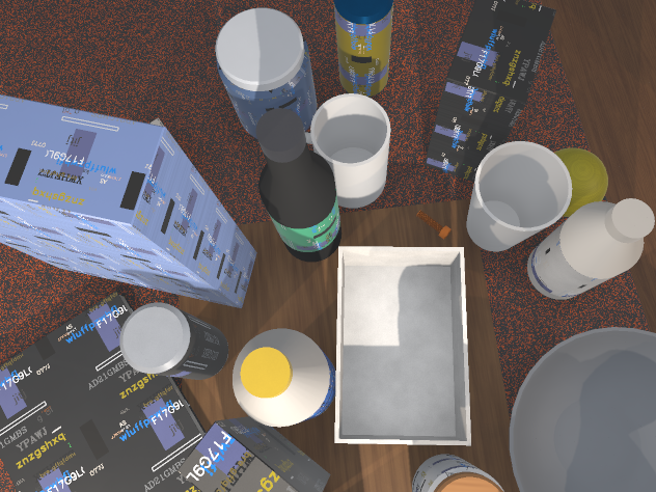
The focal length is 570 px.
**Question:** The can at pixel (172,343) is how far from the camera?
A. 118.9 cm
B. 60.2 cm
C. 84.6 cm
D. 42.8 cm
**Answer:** D

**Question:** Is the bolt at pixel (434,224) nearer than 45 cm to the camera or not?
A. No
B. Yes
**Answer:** A

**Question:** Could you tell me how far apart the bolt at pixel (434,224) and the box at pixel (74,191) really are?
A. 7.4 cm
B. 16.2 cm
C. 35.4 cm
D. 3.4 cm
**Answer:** C

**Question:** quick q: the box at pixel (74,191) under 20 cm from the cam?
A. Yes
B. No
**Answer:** B

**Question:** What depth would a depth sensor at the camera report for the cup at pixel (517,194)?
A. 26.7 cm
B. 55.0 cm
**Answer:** B

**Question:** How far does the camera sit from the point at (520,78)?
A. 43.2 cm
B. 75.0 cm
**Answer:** A

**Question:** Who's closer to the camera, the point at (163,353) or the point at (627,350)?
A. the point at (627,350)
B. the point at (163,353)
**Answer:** B

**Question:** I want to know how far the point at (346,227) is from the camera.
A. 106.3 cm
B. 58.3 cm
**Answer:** B

